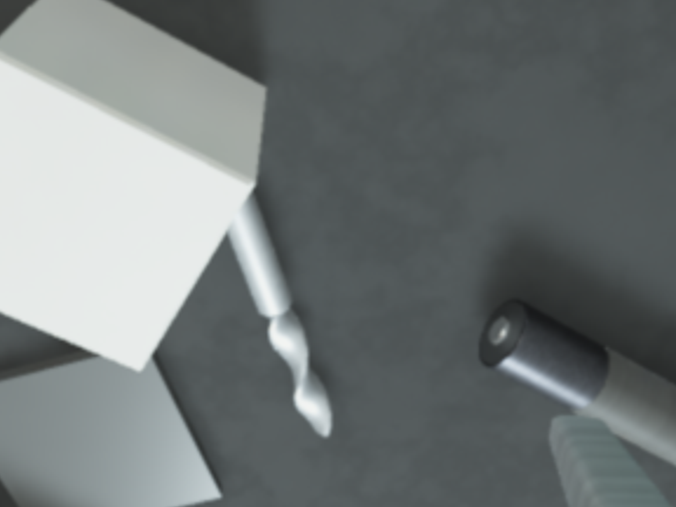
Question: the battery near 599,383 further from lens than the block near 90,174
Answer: Yes

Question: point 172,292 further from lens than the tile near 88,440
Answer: No

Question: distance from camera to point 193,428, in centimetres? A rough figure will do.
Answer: About 24 cm

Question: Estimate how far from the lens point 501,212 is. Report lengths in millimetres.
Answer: About 205 mm

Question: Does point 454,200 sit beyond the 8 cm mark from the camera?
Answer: Yes

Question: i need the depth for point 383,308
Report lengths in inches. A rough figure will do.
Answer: About 9 in

